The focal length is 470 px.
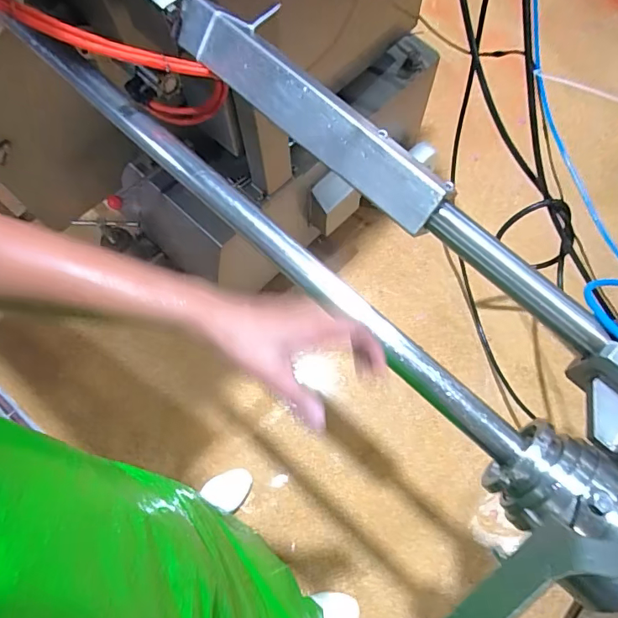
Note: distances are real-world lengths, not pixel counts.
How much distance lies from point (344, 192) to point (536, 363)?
825 millimetres

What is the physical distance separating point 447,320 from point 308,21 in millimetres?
941

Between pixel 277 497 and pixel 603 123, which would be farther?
pixel 603 123

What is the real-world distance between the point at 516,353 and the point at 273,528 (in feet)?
3.077

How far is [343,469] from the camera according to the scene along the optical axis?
4.505ft

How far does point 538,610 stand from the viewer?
1198mm

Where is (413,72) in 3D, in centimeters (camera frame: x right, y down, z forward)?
(28.2, -61.9, 128.0)

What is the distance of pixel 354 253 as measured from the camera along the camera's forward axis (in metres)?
1.643

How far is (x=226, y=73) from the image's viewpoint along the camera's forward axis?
59.1 centimetres

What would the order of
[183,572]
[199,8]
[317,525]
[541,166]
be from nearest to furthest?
[183,572] < [199,8] < [541,166] < [317,525]

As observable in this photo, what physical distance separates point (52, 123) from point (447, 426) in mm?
1270

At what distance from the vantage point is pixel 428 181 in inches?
19.56

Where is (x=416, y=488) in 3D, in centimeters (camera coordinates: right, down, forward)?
(32.3, 53.5, 133.4)

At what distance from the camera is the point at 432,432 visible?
55.64 inches

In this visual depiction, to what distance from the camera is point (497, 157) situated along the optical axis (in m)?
1.671

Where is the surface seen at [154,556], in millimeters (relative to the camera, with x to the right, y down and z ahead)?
(-105, 170, 316)

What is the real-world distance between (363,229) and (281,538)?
103.6cm

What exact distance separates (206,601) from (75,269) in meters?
0.303

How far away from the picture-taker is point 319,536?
131.9 centimetres

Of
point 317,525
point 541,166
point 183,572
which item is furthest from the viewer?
point 317,525

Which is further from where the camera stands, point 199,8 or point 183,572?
point 199,8

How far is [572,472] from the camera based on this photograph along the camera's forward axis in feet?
1.287
